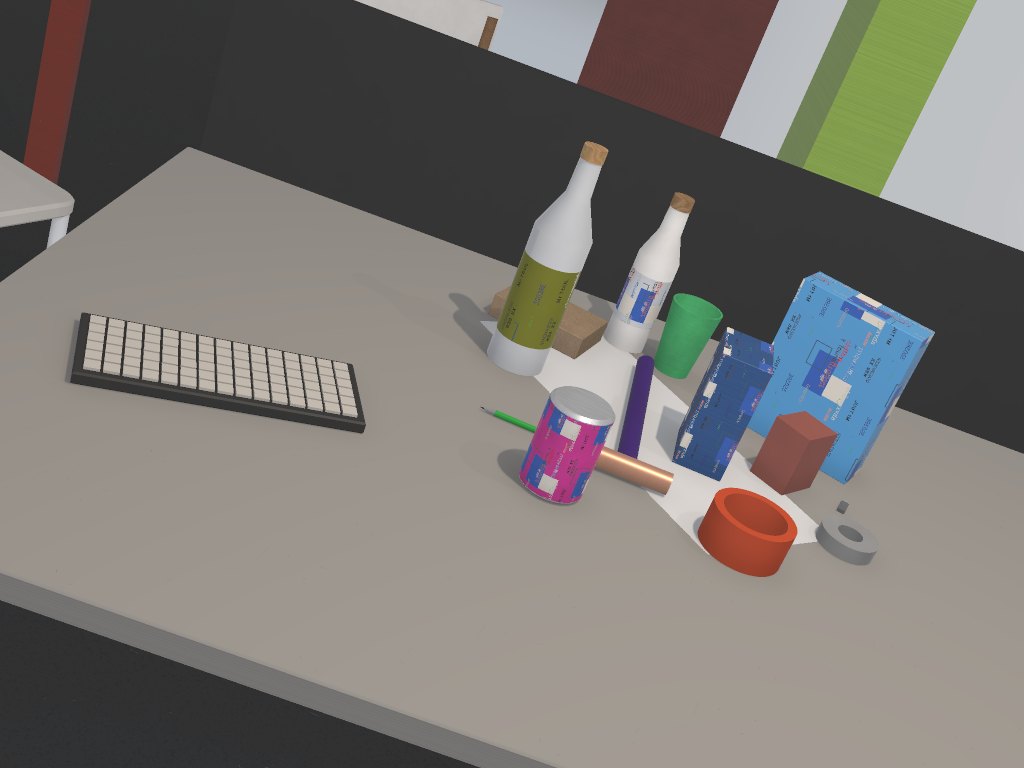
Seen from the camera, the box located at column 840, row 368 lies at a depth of five feet.
